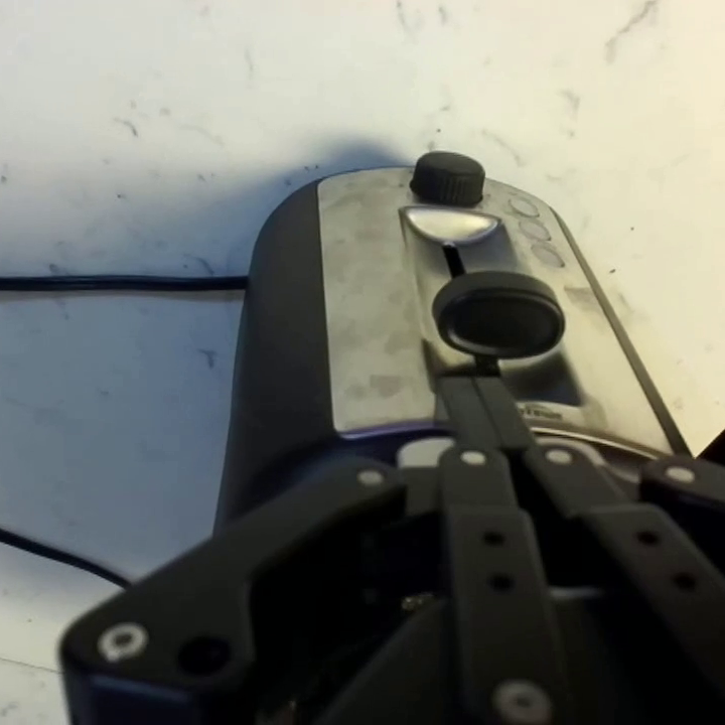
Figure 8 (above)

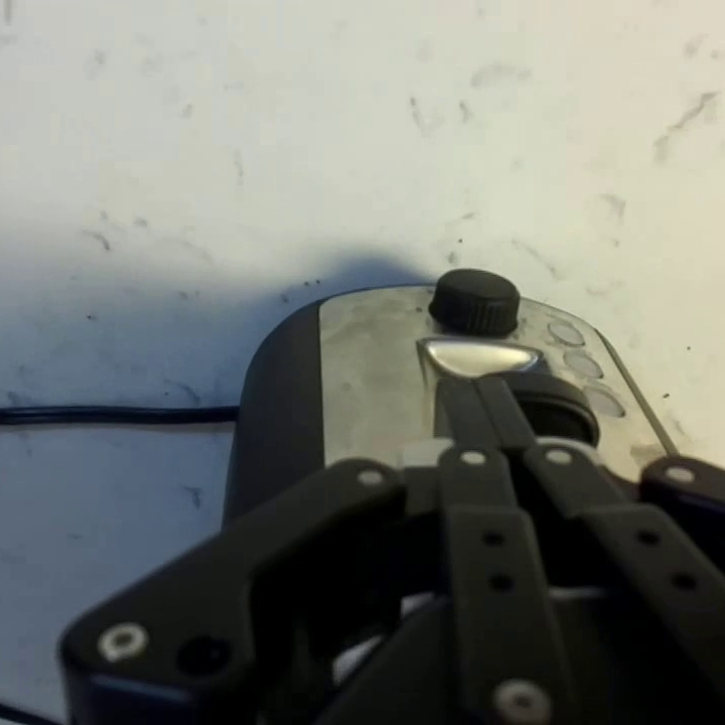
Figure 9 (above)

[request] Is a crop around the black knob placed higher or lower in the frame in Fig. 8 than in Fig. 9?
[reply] higher
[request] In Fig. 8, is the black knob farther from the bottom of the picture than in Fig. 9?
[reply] yes
